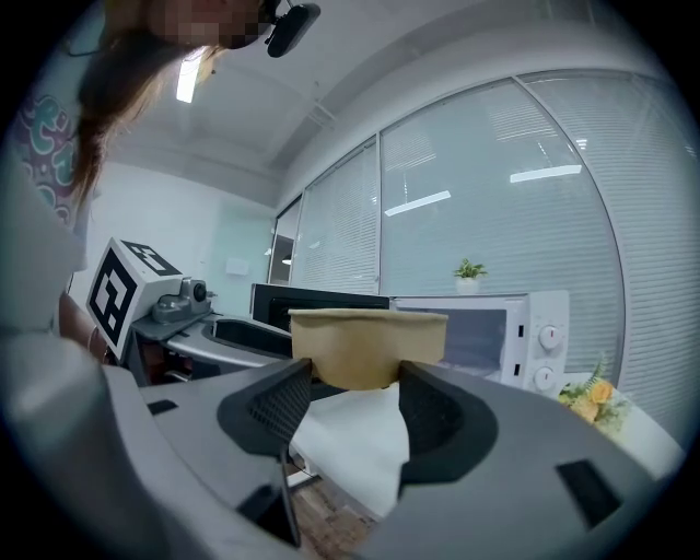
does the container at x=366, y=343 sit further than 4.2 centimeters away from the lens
yes

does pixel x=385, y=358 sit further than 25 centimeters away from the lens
no

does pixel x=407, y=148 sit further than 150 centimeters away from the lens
no

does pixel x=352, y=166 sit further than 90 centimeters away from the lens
yes

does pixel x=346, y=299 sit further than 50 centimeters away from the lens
no

